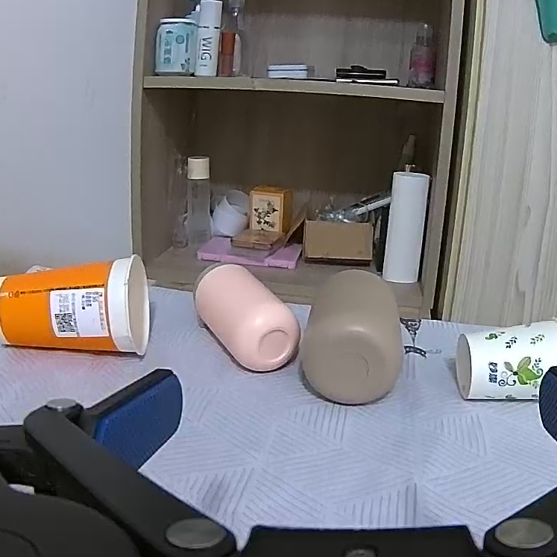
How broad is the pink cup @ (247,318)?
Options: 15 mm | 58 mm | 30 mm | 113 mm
58 mm
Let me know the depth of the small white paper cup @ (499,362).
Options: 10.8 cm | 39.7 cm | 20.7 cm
39.7 cm
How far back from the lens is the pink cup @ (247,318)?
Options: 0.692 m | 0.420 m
0.420 m
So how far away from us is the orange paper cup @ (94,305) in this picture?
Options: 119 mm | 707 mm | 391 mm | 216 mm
391 mm
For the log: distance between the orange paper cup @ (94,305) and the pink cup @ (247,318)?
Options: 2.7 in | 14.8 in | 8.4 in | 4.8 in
4.8 in
